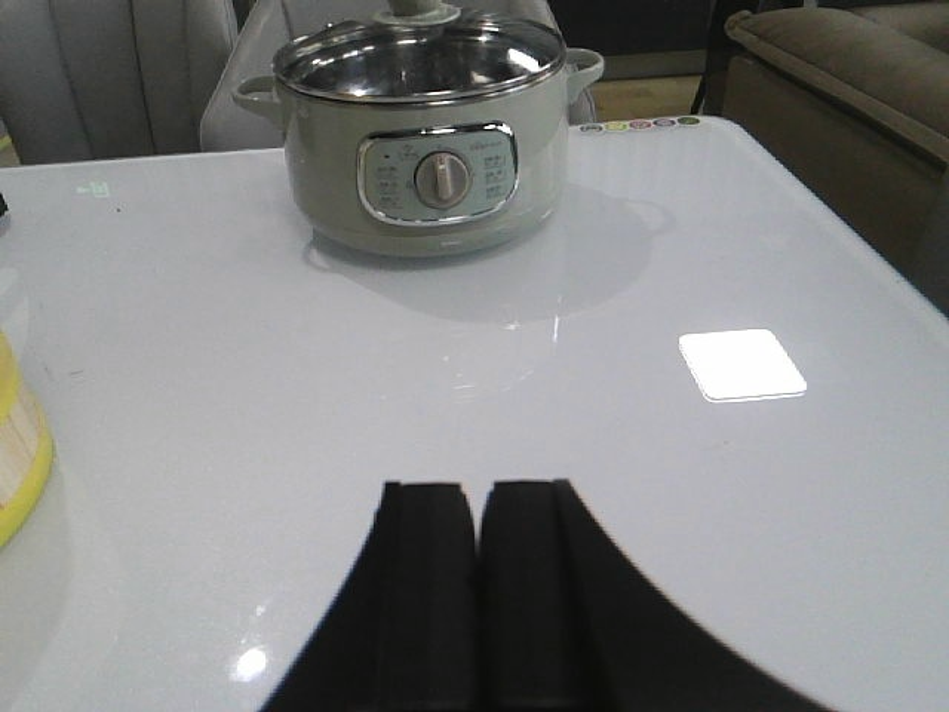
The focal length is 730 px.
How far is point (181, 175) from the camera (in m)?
0.78
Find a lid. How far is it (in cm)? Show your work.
Location: (463, 73)
Opposite edges: (275, 73), (564, 44)
Apparent size = √((564 - 275)² + (73 - 44)²) = 290 px
Real size ≈ 23.7 cm
Depth = focal length · real size / apparent size = 730 · 23.7 / 290 = 59.7 cm
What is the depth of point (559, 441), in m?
0.43
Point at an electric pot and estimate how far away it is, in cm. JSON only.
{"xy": [423, 122], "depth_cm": 52.2}
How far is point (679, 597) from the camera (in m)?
0.35
